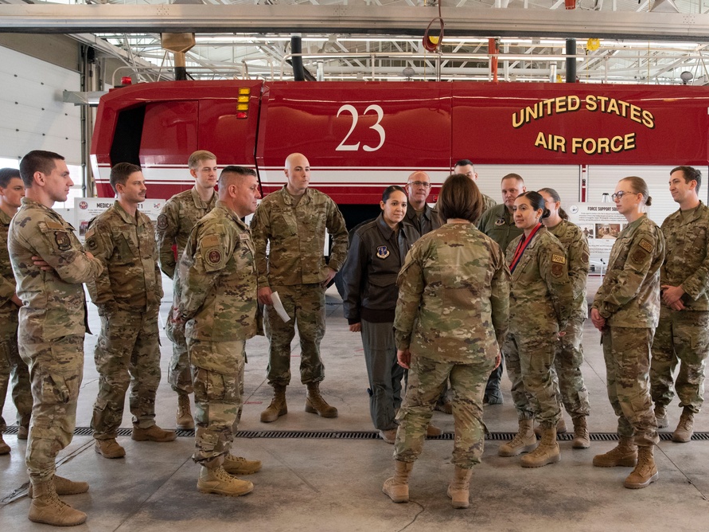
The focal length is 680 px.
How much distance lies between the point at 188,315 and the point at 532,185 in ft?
18.1

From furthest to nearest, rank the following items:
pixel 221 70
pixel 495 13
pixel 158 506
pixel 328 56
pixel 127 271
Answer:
pixel 221 70, pixel 328 56, pixel 495 13, pixel 127 271, pixel 158 506

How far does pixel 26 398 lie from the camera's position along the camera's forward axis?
4.36 m

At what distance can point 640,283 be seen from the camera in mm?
3868

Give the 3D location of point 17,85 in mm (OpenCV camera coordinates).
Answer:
(-8230, -4407, 16405)

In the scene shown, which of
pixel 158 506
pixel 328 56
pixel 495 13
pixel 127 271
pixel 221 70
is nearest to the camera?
pixel 158 506

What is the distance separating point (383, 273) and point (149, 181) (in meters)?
4.67

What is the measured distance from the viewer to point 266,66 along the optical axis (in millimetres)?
17693

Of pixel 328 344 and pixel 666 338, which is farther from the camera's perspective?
pixel 328 344

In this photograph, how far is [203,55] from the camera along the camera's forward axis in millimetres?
19497

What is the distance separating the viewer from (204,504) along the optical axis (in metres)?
3.51

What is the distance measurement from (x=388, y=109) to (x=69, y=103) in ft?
44.2

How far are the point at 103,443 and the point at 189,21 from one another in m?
5.31

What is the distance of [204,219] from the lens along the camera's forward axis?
3.61m

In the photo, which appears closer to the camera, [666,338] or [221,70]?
[666,338]

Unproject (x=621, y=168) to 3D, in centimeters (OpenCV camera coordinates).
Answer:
(319, -116, 815)

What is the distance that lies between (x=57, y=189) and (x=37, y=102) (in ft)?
51.3

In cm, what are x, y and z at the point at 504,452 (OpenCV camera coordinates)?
(93, 116, 422)

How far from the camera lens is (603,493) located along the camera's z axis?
12.0 ft

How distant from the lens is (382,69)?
1733 cm

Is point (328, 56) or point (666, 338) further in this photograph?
point (328, 56)

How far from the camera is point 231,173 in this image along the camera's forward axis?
375cm

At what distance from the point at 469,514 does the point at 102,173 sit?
632 cm
